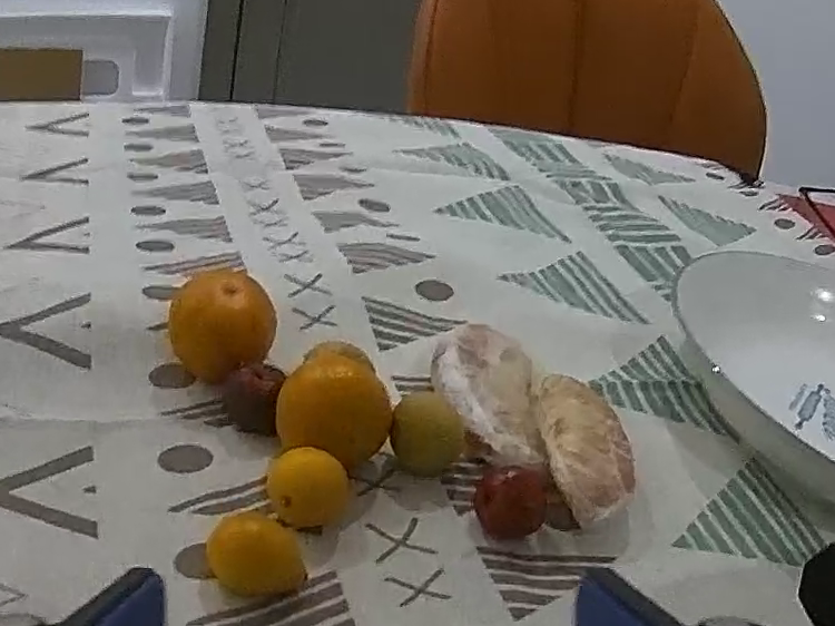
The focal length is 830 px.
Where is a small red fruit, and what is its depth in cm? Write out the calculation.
Pixel: (509, 502)
Opposite edges: (473, 504), (547, 504)
Size in pixels = 547 - 473 = 74 px
True size: about 2.3 cm
Distance = focal length * true size / size in pixels = 830 * 2.3 / 74 = 25.8 cm
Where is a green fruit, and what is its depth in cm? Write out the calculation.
Pixel: (428, 432)
Opposite edges: (429, 389), (429, 477)
Size in pixels = 477 - 389 = 88 px
True size: about 3.0 cm
Distance = focal length * true size / size in pixels = 830 * 3.0 / 88 = 28.3 cm
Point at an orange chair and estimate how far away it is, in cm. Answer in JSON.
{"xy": [590, 47], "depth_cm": 86.4}
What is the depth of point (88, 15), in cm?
148.6
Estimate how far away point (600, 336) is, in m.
0.377
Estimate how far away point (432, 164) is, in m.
0.512
